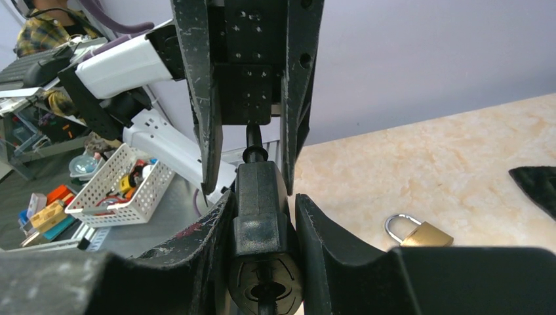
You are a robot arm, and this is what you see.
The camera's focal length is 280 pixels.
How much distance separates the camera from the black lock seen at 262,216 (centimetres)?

10.3 centimetres

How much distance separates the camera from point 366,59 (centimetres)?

65.7 centimetres

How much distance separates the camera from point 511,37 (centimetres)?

60.7 centimetres

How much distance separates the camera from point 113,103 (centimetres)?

42.1 centimetres

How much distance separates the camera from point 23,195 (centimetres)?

274.4 centimetres

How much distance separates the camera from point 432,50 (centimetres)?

63.4 centimetres

